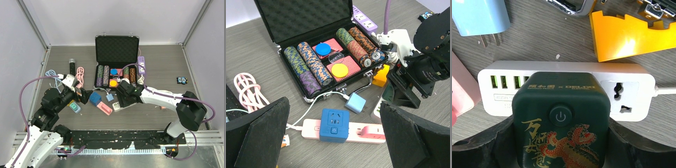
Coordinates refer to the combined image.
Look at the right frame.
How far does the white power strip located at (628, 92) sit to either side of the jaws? 2.4 inches to the right
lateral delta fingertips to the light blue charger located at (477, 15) 2.6 inches to the left
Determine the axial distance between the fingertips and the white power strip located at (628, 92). Approx. 0.6 inches
